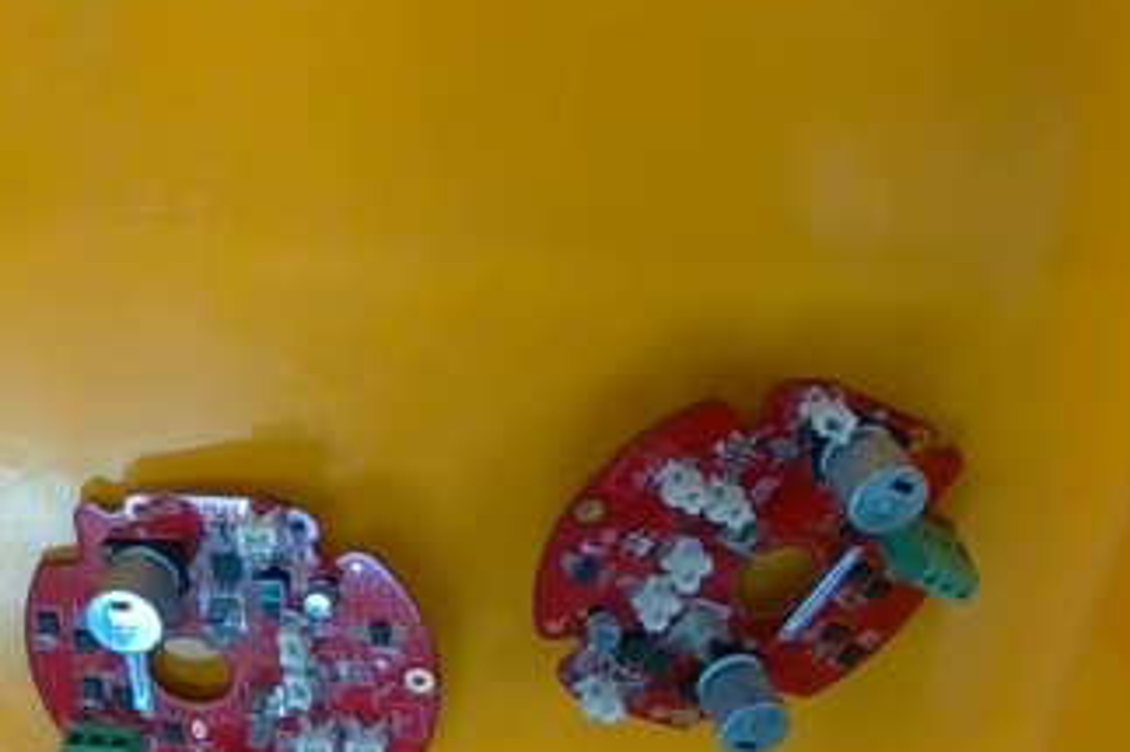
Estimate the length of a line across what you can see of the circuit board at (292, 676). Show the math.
Real size ≈ 8.9 cm
Edges: (30, 614), (435, 710)
Size in the image = √((435 − 30)² + (710 − 614)²) = 416 px
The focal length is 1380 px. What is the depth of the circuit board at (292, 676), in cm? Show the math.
Depth = focal length × real size / size in the image = 1380 × 8.9 / 416 = 29.5 cm
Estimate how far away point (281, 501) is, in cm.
27.7
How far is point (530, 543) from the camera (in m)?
0.294
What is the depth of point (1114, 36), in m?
0.253
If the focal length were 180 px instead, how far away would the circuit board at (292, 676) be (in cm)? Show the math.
Depth = focal length × real size / size in the image = 180 × 8.9 / 416 = 3.9 cm
